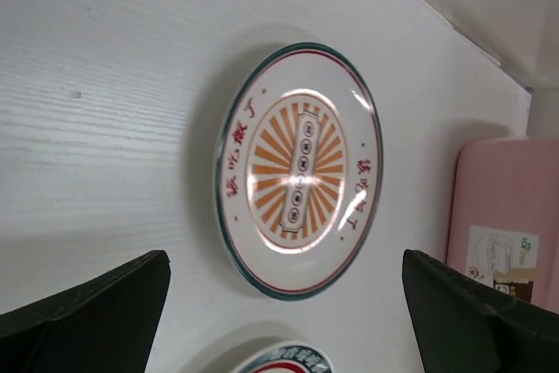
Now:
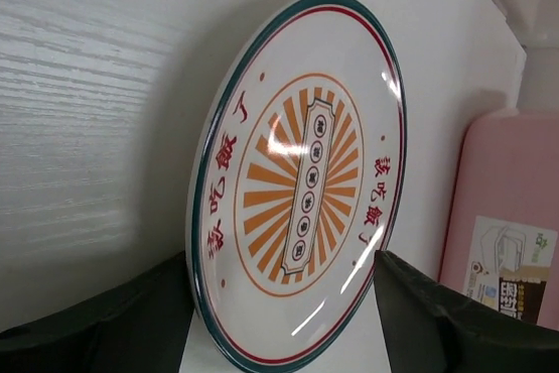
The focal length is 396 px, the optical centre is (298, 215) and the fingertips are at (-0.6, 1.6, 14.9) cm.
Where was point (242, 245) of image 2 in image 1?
[250, 198]
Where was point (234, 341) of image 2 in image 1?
[244, 261]
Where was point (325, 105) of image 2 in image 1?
[312, 115]
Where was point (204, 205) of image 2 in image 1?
[225, 161]
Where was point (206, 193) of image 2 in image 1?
[226, 154]
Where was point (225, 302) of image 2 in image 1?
[236, 232]
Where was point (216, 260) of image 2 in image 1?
[231, 201]
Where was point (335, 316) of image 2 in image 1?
[325, 273]
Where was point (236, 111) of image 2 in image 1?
[246, 109]
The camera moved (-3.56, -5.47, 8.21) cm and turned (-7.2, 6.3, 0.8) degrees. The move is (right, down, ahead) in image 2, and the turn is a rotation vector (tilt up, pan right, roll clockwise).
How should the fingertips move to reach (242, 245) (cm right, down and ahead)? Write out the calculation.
Match in image 1: (250, 198)
Lens distortion: small
Corrected for the turn = (250, 198) rotated by (7.2, -6.3, -0.8) degrees = (203, 148)
Shift in y = 148 - 245 = -97 px
Pixels from centre = 148 - 215 = -67 px
Depth = (focal length * move down - pixels from centre * move ahead) / shift = (396 * (-5.47) - (-67) * 8.21) / (-97) = (-2166.12 - (-550.07)) / (-97) = -1616.05 / (-97) = 16.7 cm
Right of the camera = (x - centre x) * depth / focal length = (242 - 298) * 16.7 / 396 = -2.4 cm
Down from the camera = (y - centre y) * depth / focal length = (245 - 215) * 16.7 / 396 = 1.3 cm
Offset = (right, down, depth) - fingertips = (-2.4, 1.3, 16.7) - (-0.6, 1.6, 14.9) = (-1.8, -0.3, 1.8) cm
Between the fingers? maybe
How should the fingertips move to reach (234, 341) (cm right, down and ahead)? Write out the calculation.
Match in image 1: (244, 261)
Lens distortion: small
Corrected for the turn = (244, 261) rotated by (7.2, -6.3, -0.8) degrees = (200, 212)
Shift in y = 212 - 341 = -129 px
Pixels from centre = 212 - 215 = -3 px
Depth = (focal length * move down - pixels from centre * move ahead) / shift = (396 * (-5.47) - (-3) * 8.21) / (-129) = (-2166.12 - (-24.63)) / (-129) = -2141.49 / (-129) = 16.6 cm
Right of the camera = (x - centre x) * depth / focal length = (234 - 298) * 16.6 / 396 = -2.7 cm
Down from the camera = (y - centre y) * depth / focal length = (341 - 215) * 16.6 / 396 = 5.3 cm
Offset = (right, down, depth) - fingertips = (-2.7, 5.3, 16.6) - (-0.6, 1.6, 14.9) = (-2.1, 3.7, 1.7) cm
Between the fingers? no
